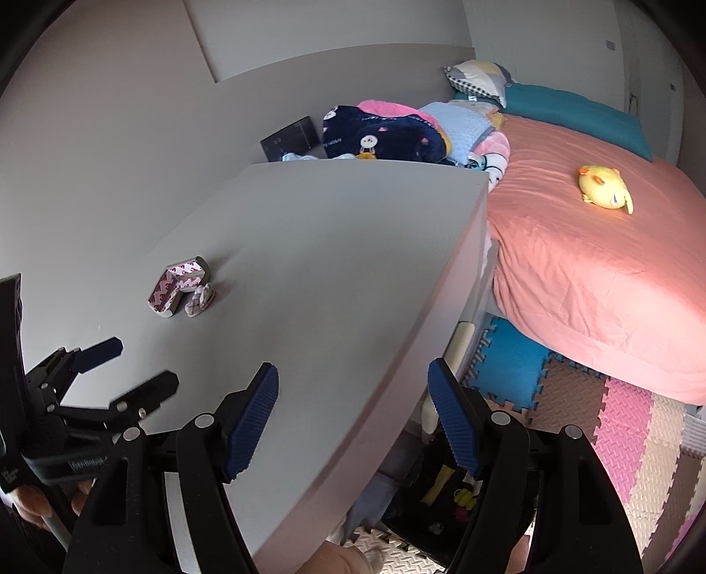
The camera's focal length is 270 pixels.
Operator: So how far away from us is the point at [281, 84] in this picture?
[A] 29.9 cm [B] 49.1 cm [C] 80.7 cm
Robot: B
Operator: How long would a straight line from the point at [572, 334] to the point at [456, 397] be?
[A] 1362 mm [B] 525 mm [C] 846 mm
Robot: C
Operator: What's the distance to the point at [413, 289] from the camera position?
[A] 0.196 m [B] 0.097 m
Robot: A
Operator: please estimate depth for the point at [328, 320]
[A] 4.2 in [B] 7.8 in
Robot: B
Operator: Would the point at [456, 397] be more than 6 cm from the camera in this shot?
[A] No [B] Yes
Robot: B
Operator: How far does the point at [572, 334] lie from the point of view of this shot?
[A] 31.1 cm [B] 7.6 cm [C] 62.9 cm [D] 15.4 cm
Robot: C
